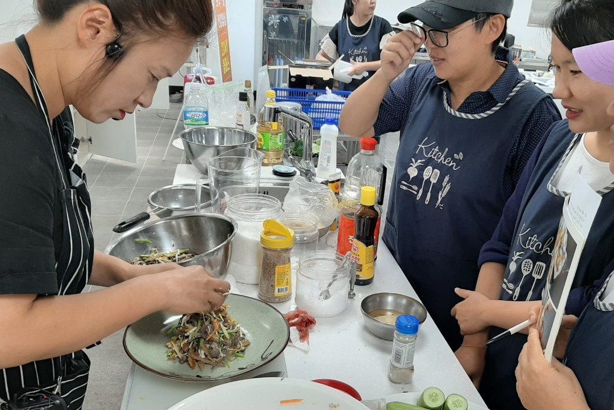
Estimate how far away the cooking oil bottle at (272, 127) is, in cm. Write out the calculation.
Opposite edges: (270, 90), (270, 165)
True size ≈ 30.4 cm
Size in pixels = 165 - 90 = 75 px
Focal length ≈ 570 px
Distance from the camera = focal length × true size / size in pixels = 570 × 30.4 / 75 = 231.0 cm
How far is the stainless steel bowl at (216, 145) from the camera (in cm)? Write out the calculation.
Opposite edges: (183, 147), (256, 147)
True size ≈ 26.4 cm
Size in pixels = 256 - 183 = 73 px
Distance from the camera = focal length × true size / size in pixels = 570 × 26.4 / 73 = 206.1 cm
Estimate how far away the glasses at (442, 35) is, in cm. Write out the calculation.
Opposite edges: (409, 26), (475, 21)
True size ≈ 17.3 cm
Size in pixels = √((475 - 409)² + (26 - 21)²) = 66 px
Distance from the camera = focal length × true size / size in pixels = 570 × 17.3 / 66 = 149.4 cm
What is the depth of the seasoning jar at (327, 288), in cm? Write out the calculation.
Opposite edges: (323, 250), (323, 317)
True size ≈ 14.5 cm
Size in pixels = 317 - 250 = 67 px
Distance from the camera = focal length × true size / size in pixels = 570 × 14.5 / 67 = 123.4 cm
